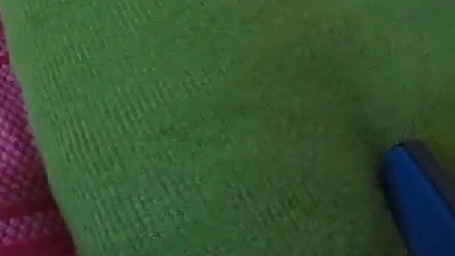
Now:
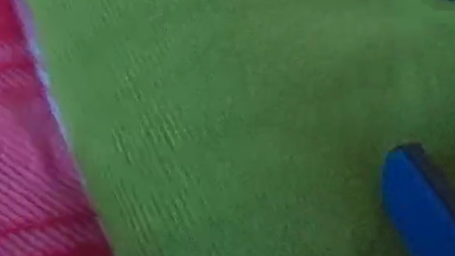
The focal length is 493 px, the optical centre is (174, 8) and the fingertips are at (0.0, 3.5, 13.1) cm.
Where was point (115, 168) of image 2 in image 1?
[83, 152]
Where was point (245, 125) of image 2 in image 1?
[220, 109]
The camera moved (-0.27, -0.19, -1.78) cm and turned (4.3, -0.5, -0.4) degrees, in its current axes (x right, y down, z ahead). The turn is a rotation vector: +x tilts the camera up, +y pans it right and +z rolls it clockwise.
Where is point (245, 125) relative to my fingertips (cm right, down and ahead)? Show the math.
In image 1: (220, 109)
Lens distortion: too large to triangulate
Estimated depth ≈ 11.8 cm
Right of the camera = (x - centre x) * depth / focal length = (245 - 174) * 11.8 / 493 = 1.7 cm
Down from the camera = (y - centre y) * depth / focal length = (125 - 8) * 11.8 / 493 = 2.8 cm
Offset = (right, down, depth) - fingertips = (1.7, 2.8, 11.8) - (0.0, 3.5, 13.1) = (1.7, -0.7, -1.3) cm
Between the fingers? yes
